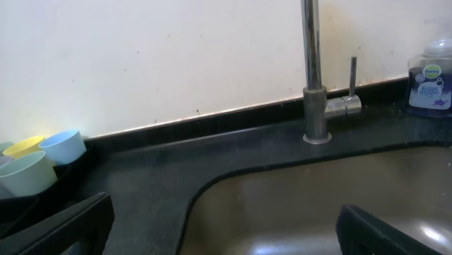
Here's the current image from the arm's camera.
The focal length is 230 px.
- hmm, the faucet... left of my hand or right?
Options: right | left
- right
- What's the remaining forward stroke to the faucet?
Options: 27.9 cm | 11.5 cm | 43.5 cm | 17.9 cm
- 27.9 cm
